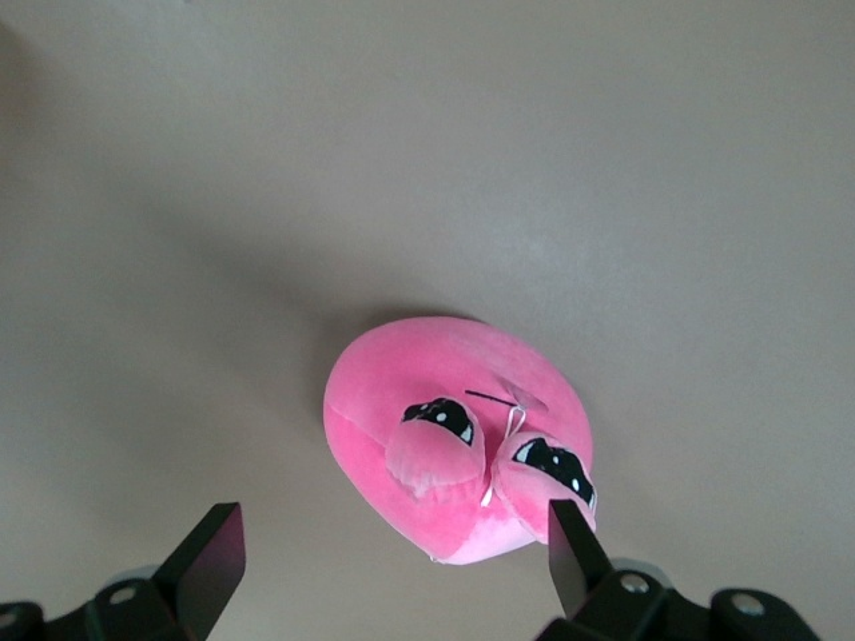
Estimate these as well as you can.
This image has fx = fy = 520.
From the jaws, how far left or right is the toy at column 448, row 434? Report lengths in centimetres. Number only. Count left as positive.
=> -2.0
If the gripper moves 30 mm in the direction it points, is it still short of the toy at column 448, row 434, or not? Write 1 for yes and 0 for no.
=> 1
